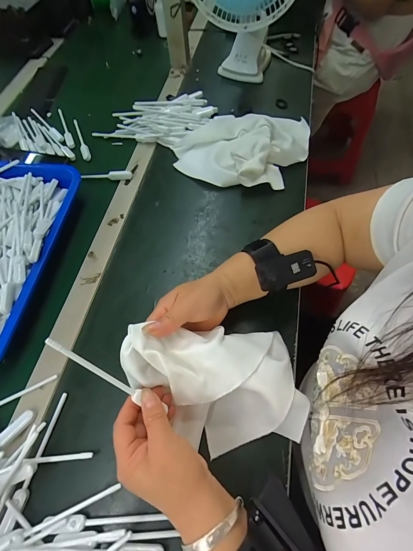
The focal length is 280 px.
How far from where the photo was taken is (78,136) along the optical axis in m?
0.599

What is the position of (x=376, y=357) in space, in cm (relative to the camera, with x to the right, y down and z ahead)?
(15.5, 7.5, 25.3)

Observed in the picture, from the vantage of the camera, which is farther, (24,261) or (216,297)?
(24,261)

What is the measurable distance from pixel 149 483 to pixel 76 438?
14.6cm

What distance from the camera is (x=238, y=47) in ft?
1.996

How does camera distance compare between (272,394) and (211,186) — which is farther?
(211,186)

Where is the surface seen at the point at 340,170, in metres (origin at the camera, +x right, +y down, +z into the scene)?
(0.719, -0.562, 1.483)

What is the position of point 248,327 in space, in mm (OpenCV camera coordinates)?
(55, 69, 368)

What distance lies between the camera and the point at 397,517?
189 mm

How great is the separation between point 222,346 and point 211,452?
0.411 ft

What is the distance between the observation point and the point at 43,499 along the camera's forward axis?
0.306 m

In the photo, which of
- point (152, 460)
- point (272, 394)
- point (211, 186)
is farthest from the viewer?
point (211, 186)

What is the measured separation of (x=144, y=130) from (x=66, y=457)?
0.558 meters

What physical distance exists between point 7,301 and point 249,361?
0.325 m

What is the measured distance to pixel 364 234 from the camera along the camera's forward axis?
0.348 metres

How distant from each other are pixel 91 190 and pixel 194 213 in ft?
0.710

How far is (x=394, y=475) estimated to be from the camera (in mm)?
204

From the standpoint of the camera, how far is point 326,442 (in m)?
0.266

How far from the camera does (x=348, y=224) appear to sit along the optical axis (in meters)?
0.363

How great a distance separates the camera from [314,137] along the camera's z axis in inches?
48.03

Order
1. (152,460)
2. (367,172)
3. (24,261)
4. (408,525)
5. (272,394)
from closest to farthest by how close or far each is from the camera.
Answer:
1. (408,525)
2. (152,460)
3. (272,394)
4. (24,261)
5. (367,172)

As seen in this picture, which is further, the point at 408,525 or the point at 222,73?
the point at 222,73

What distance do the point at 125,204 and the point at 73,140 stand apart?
0.764ft
